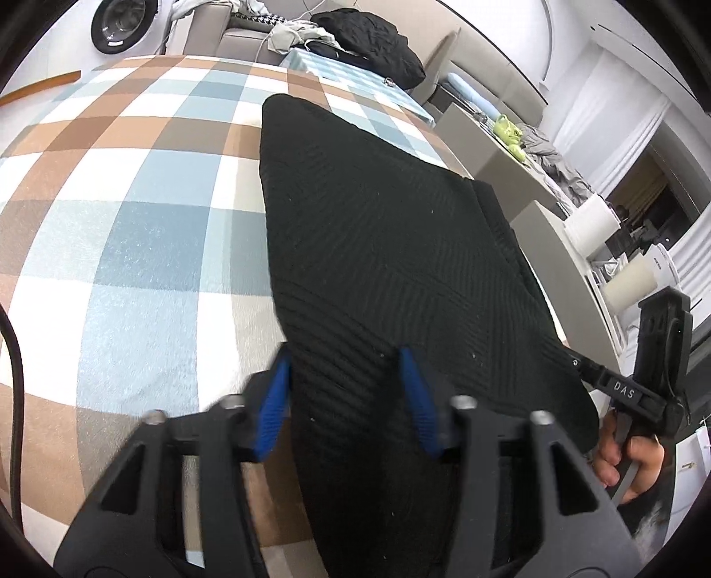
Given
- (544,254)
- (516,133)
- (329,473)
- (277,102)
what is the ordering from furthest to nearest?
(516,133) → (544,254) → (277,102) → (329,473)

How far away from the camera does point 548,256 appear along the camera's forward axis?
1.390 ft

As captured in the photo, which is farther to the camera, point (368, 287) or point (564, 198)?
point (564, 198)

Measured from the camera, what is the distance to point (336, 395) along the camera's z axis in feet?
0.366

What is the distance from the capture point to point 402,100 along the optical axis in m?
1.093

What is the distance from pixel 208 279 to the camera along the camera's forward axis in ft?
0.466

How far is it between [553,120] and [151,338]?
491.6cm

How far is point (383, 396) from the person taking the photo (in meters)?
0.118

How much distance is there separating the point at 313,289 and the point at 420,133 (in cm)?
44.5

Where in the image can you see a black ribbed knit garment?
[377,248]

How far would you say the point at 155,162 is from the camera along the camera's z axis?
168mm

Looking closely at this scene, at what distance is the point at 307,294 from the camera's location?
13.5cm

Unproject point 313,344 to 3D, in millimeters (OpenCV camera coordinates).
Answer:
(-15, 28, 121)

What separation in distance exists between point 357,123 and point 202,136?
0.781 feet

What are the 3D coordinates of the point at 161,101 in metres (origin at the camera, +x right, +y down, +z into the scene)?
(-0.225, -0.218, 0.219)

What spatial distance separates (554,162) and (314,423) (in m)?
3.111

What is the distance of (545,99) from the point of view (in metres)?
2.565

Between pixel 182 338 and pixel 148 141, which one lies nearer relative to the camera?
pixel 182 338
